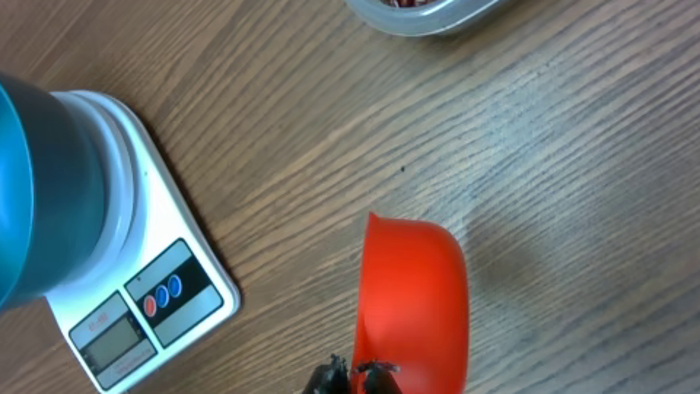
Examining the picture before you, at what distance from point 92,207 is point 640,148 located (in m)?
0.326

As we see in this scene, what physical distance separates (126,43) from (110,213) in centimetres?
14.1

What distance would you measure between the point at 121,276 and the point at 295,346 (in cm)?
14.1

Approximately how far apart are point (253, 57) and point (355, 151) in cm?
10.2

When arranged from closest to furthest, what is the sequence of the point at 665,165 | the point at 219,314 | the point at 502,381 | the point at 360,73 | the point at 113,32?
1. the point at 665,165
2. the point at 502,381
3. the point at 360,73
4. the point at 219,314
5. the point at 113,32

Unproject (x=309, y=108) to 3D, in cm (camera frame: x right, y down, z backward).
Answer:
(-2.6, -5.7, -31.3)

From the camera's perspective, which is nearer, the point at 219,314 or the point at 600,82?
the point at 600,82

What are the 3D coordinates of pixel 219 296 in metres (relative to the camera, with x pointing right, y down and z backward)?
(-0.088, 0.068, -0.321)

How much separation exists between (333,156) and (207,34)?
135 mm

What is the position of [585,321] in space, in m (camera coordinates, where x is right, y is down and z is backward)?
(0.126, 0.067, -0.246)

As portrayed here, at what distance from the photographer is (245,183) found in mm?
333

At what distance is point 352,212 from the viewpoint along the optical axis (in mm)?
300

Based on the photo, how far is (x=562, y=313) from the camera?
250 mm

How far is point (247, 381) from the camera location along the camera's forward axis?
33.1 centimetres

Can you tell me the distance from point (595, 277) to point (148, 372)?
1.025 feet

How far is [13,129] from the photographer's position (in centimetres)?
35.7

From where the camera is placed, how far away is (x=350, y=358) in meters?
0.299

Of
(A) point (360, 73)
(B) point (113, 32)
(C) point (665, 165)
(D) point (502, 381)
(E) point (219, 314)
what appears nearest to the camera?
(C) point (665, 165)

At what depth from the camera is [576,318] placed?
24.7 cm

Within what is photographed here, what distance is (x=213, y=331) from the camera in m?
0.343

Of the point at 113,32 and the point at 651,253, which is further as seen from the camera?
the point at 113,32

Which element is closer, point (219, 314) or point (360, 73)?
point (360, 73)

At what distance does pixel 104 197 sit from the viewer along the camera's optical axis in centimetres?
32.8
